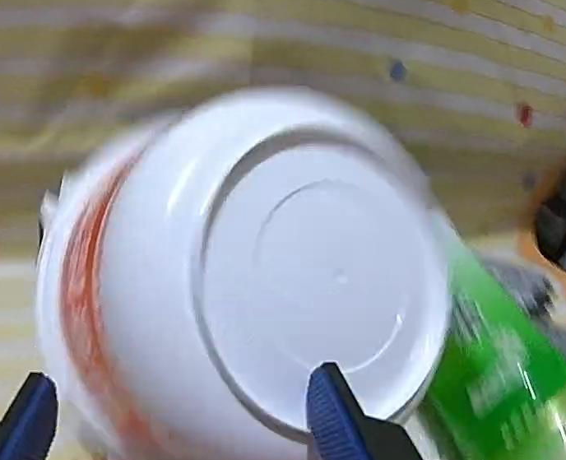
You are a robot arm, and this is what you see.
Under 180 millimeters from the camera, point (402, 130)? Yes or no?
Answer: No.
What's the spatial distance between point (344, 346) and point (490, 166)?
Answer: The distance is about 279 millimeters.
Give me the direct distance from point (402, 130) to point (276, 313).
Answer: Looks like 219 millimeters.
Point (44, 155) further away than point (344, 346)? Yes or no?
Answer: Yes.
What's the depth to point (276, 313)?
Answer: It's roughly 127 millimeters from the lens.
Please tell me whether point (490, 166) or point (437, 87) is farther from the camera.
Answer: Point (490, 166) is the farther one.
Checking: how far is point (295, 426) from my camera right now?
Answer: That's 120 millimeters.
